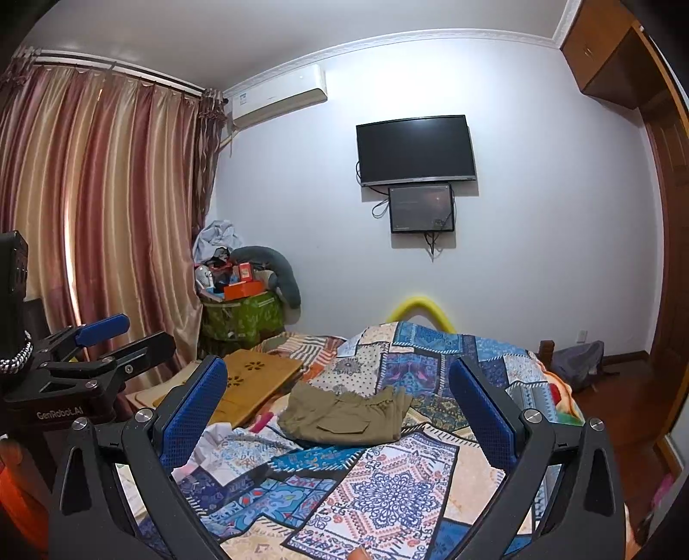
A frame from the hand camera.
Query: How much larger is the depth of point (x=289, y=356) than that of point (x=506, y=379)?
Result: 1.7 feet.
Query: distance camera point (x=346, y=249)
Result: 5.9 feet.
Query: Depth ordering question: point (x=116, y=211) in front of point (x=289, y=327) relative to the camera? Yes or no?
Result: Yes.
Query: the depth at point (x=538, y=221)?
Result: 4.2 feet.
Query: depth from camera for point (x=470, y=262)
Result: 5.0 feet.
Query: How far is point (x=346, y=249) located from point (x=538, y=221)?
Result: 4.3 feet.
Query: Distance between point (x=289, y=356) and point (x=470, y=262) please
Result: 3.9 feet.
